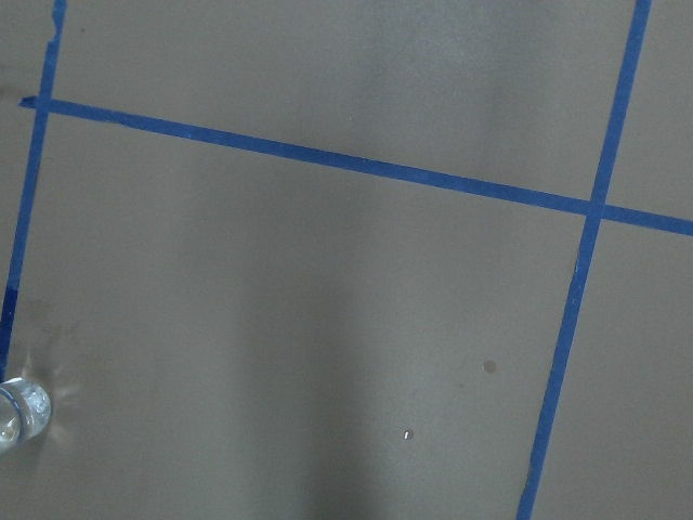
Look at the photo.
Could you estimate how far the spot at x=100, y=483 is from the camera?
37.8 centimeters
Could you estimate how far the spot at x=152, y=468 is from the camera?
37.5 centimeters
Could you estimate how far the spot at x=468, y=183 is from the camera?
34.8 centimeters
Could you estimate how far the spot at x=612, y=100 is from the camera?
33.9 centimeters
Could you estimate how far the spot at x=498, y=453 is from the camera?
35.5 centimeters
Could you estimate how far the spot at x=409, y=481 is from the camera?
36.1 centimeters
